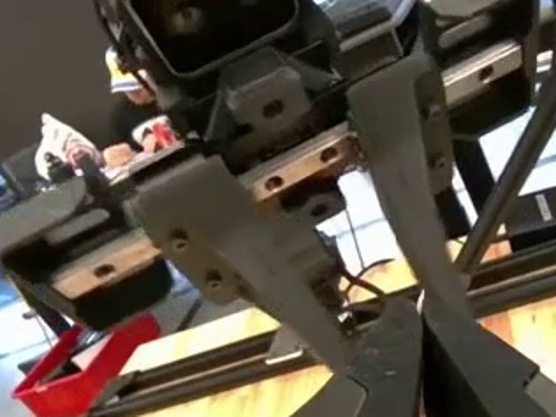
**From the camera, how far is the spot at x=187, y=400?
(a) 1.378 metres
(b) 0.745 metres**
b

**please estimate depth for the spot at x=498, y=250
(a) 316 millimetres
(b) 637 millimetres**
b

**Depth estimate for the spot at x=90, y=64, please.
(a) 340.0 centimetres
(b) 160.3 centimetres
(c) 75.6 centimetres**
a

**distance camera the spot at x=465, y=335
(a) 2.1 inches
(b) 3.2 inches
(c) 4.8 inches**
b

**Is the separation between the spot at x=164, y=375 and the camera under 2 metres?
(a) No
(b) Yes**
b

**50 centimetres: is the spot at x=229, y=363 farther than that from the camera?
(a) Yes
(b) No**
a

